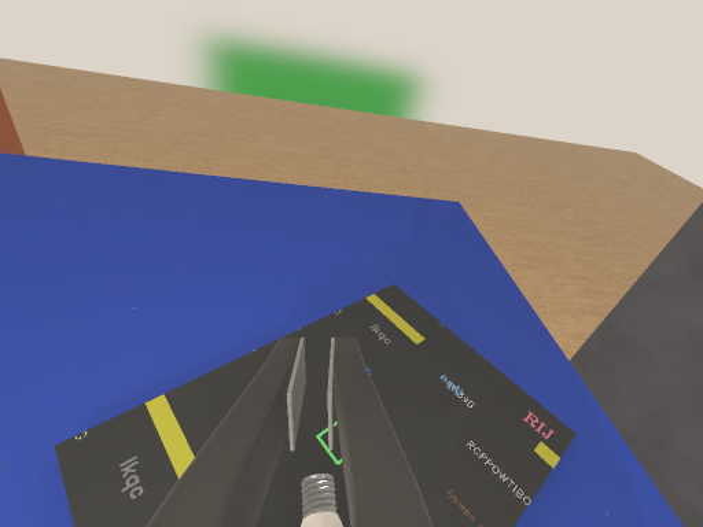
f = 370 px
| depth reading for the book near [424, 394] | 18.0 centimeters |
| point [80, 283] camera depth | 21.1 centimeters |
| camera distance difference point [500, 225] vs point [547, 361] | 224.1 centimeters |
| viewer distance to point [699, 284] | 43.7 centimeters |
